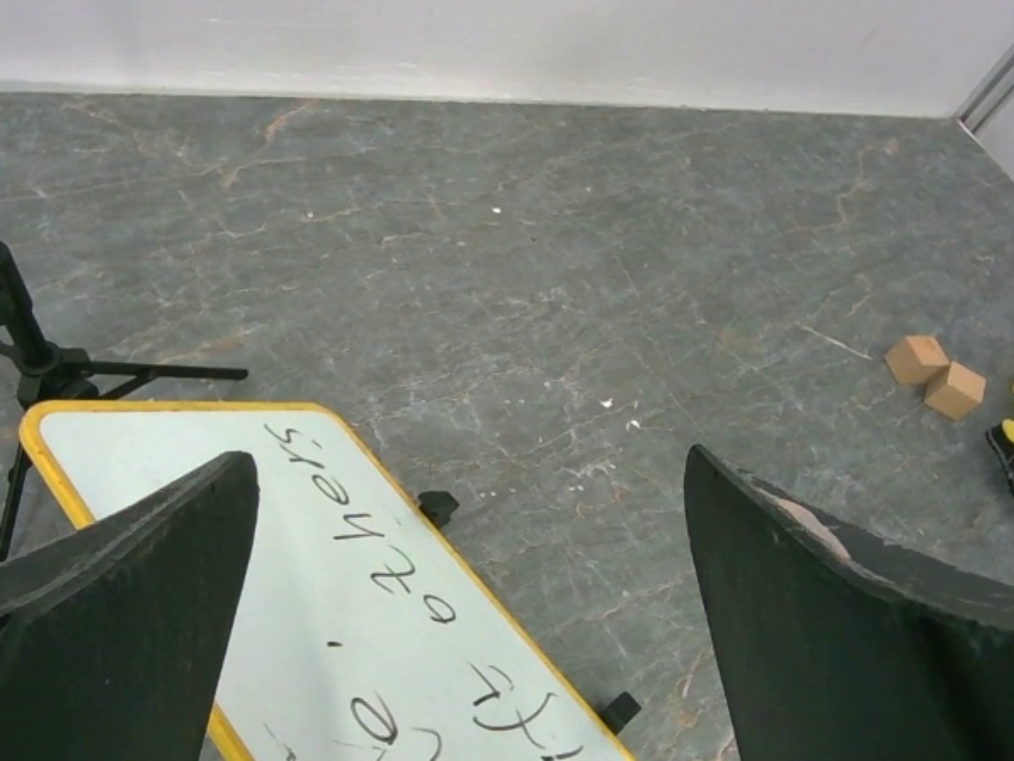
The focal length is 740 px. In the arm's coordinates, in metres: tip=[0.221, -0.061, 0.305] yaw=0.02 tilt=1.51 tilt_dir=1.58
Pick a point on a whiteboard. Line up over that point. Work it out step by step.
Whiteboard: at (388, 680)
Going straight down, the gripper lands at: (391, 688)
Gap right in the image ≈ -0.001 m
Gap up in the image ≈ 0.004 m
Image right, in the arm's axes = (cos(yaw), sin(yaw)) = (cos(0.02), sin(0.02)) = (1.000, 0.020)
Image up, in the arm's axes = (-sin(yaw), cos(yaw)) = (-0.020, 1.000)
Move = gap right × image right + gap up × image up = -0.001 × (1.000, 0.020) + 0.004 × (-0.020, 1.000) = (-0.001, 0.004) m
Target = tip + move = (0.221, -0.061) + (-0.001, 0.004) = (0.220, -0.057) m
Distance to move = √((-0.001)² + 0.004²) = 0.004 m
Lined up to begin with (within 0.02 m)? 0.004 < 0.02, so yes
